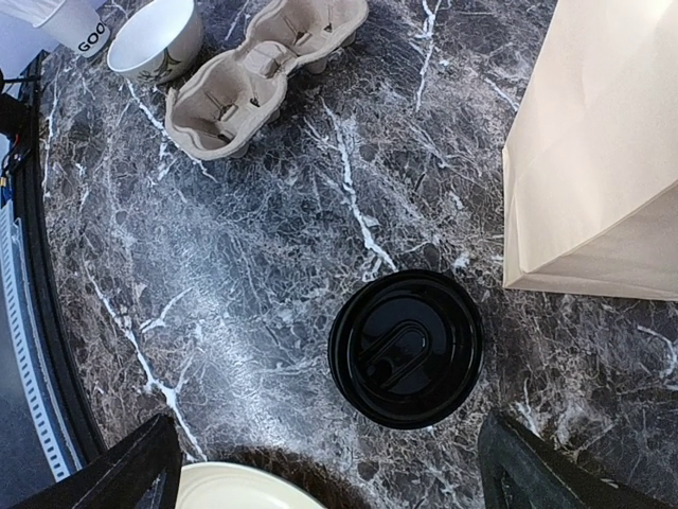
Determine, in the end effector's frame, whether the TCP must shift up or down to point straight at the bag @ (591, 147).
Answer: up
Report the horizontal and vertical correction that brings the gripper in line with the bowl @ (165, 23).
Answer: left 19.0cm; up 18.5cm
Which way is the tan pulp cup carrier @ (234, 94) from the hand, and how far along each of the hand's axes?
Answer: left 9.4cm; up 8.9cm; forward 29.7cm
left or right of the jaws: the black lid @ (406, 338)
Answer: right
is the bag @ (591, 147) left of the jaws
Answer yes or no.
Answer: no
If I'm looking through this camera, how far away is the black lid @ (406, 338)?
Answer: roughly 20.0cm
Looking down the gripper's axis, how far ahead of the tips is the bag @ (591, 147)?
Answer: roughly 5.2cm
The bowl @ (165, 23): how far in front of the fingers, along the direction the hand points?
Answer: roughly 35.2cm
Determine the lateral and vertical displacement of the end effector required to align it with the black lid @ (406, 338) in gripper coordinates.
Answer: right 4.3cm; down 4.1cm
